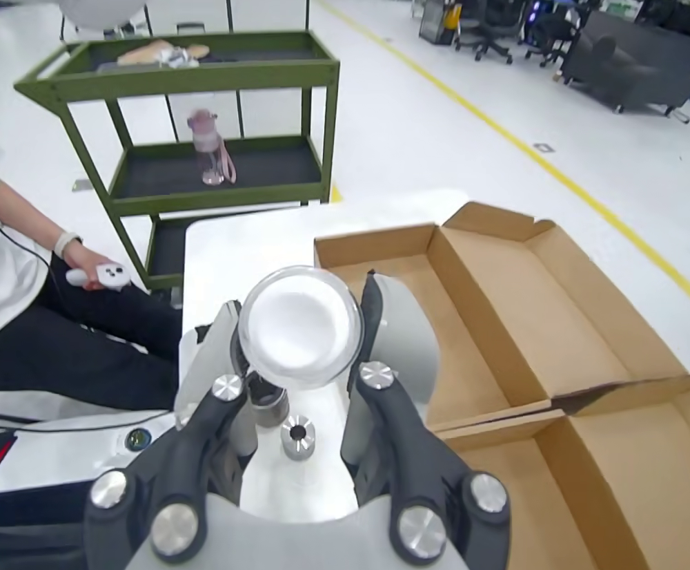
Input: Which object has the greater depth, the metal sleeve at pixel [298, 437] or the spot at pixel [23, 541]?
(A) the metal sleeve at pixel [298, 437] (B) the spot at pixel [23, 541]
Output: B
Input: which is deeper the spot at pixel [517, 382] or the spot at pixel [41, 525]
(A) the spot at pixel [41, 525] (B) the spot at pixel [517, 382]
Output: A
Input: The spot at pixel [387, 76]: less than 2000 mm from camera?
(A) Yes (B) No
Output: B
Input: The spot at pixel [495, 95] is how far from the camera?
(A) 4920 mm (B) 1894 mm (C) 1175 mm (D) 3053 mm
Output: D
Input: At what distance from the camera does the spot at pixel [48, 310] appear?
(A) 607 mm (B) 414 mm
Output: A
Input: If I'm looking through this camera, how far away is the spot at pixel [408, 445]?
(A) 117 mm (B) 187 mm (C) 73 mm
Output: C
